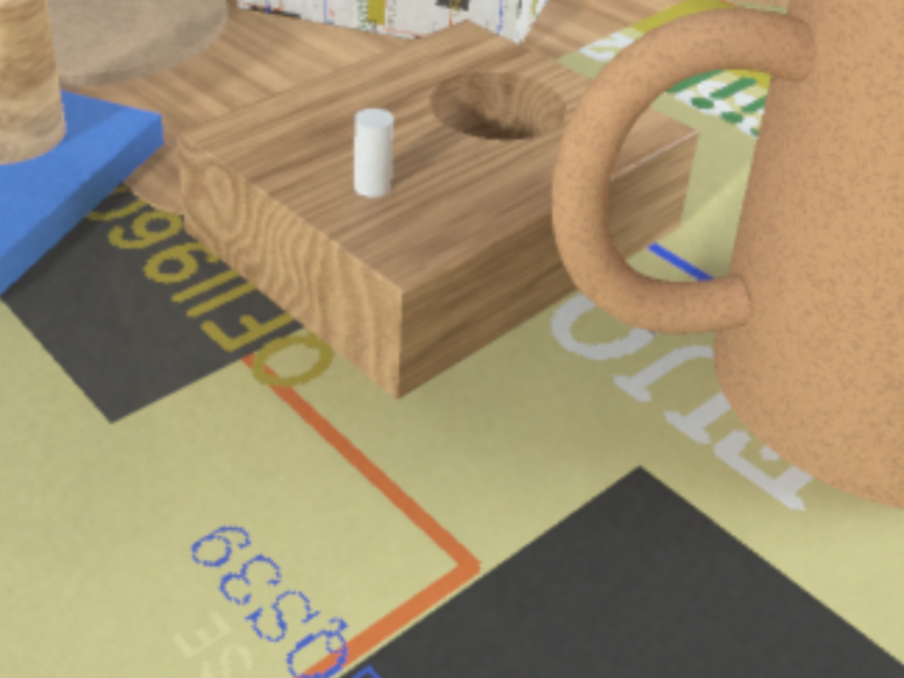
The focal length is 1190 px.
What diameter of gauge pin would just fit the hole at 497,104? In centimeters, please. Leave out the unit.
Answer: 3.2
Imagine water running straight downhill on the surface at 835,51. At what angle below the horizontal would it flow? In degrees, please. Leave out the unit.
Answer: 90
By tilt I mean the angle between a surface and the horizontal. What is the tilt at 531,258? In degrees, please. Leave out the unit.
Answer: 90
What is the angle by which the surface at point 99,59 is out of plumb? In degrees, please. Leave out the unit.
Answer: 88
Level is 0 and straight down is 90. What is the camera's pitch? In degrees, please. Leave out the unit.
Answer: 41
